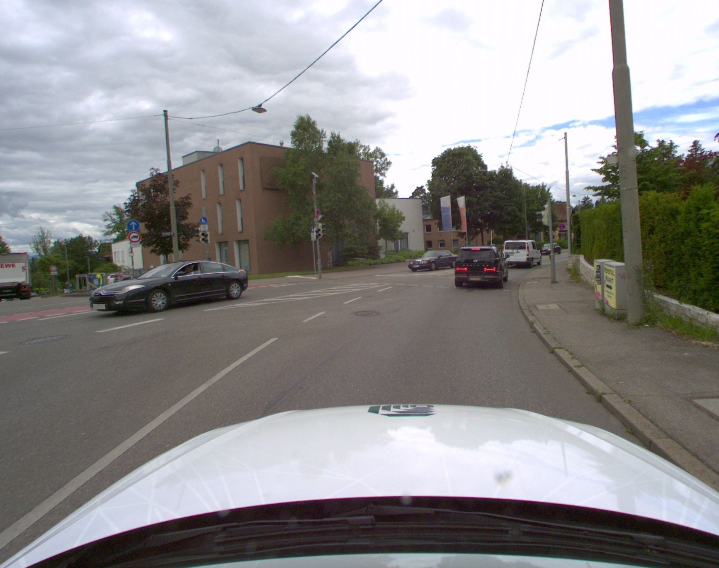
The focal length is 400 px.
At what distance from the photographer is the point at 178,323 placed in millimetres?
10110

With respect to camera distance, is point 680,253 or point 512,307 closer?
point 680,253

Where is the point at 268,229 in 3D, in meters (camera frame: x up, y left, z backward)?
(4.00, 6.52, -29.72)

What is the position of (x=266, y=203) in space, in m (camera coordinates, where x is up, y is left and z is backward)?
(6.24, 7.08, -31.61)

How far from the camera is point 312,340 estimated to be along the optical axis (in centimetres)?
739

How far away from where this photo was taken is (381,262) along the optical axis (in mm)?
37019

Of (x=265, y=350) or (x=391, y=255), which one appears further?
(x=391, y=255)

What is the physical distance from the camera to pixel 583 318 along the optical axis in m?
7.92

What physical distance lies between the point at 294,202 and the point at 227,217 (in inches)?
278

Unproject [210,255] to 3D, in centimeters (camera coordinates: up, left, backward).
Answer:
(256, 1280, -3623)

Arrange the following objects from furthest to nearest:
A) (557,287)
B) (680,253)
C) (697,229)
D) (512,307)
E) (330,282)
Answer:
(330,282), (557,287), (512,307), (680,253), (697,229)

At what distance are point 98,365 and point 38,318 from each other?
8.72 m

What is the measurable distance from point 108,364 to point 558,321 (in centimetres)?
775

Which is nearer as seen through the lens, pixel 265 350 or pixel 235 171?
pixel 265 350

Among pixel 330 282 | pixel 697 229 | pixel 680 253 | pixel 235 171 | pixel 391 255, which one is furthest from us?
pixel 391 255

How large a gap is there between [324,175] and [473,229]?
34.5m

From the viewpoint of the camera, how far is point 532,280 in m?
17.5

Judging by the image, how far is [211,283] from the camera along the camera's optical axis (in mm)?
13917

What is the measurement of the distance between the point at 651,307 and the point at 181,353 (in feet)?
28.6

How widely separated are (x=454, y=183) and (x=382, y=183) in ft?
79.9

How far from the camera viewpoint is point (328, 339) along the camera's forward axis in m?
7.41

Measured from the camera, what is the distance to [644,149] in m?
17.8

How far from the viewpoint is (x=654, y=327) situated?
642 centimetres
